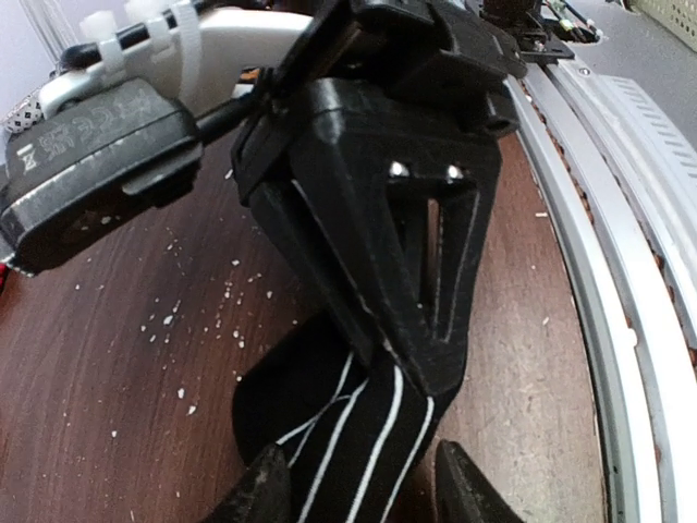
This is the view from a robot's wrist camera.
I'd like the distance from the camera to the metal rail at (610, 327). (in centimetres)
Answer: Somewhere near 12.5 cm.
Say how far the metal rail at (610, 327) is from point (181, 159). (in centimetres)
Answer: About 15.9 cm, straight-line.
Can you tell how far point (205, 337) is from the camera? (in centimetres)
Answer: Point (205, 337) sits about 15.2 cm away.
